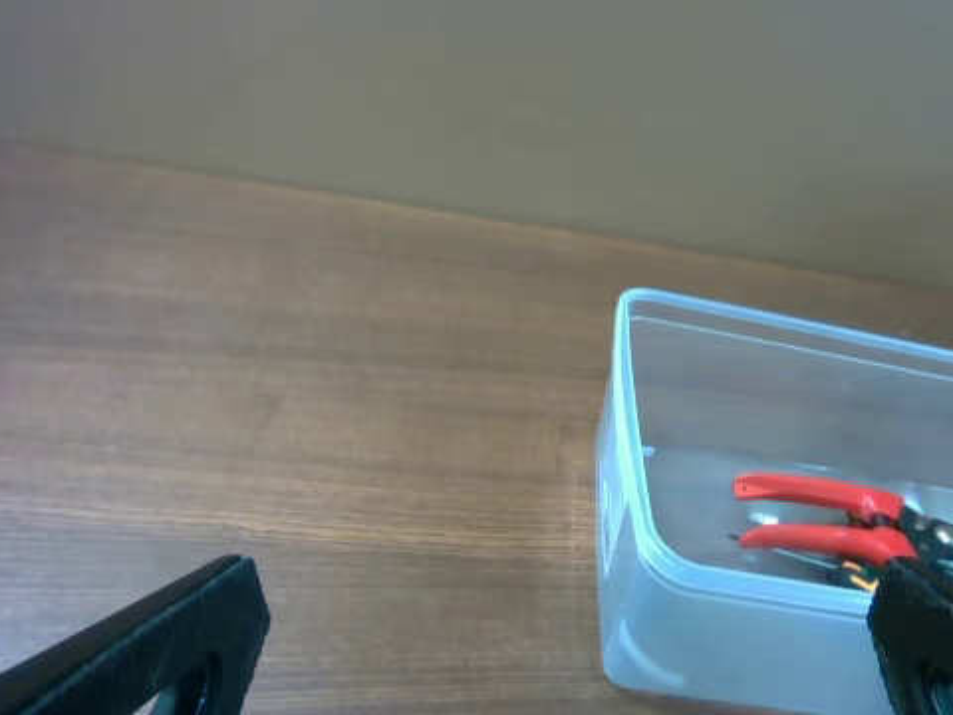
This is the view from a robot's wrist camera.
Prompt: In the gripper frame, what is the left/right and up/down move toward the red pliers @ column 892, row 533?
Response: Right 0.171 meters; down 0.161 meters

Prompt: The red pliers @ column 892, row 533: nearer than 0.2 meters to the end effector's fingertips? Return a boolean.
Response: False

